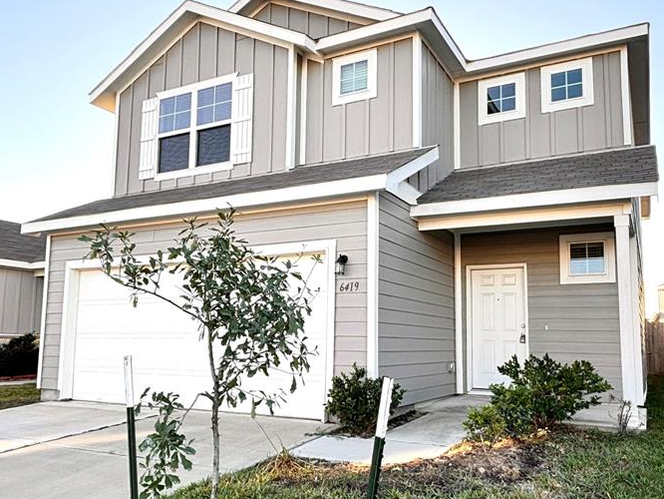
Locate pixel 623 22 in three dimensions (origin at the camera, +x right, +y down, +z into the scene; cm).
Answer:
(454, -352, 830)

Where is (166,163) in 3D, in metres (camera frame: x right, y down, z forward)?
(-2.74, -1.42, 8.95)

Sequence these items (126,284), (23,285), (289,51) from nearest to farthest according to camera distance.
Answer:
(126,284) < (289,51) < (23,285)

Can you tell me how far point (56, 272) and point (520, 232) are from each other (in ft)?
24.4

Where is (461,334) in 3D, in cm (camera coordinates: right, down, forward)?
(207, 138, 834)

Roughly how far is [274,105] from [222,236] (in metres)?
6.29

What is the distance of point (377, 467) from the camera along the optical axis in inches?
66.9

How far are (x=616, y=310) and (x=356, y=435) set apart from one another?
4389 mm

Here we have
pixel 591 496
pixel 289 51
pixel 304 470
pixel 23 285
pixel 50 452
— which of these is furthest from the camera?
pixel 23 285

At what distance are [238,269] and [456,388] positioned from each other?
22.1ft

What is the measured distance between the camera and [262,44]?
27.7ft

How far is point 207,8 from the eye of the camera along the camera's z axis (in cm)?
875

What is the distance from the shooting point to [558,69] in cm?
853

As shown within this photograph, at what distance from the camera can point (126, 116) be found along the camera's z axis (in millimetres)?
9545

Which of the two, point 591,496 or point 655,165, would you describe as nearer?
point 591,496

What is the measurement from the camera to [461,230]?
7522 mm

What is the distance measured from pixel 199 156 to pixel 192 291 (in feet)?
22.2

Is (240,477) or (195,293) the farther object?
(240,477)

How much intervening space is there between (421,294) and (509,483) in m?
3.77

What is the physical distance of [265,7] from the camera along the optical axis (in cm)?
951

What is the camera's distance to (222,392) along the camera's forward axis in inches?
86.6

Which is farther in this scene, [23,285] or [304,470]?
[23,285]

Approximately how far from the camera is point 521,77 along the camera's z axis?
8799 mm
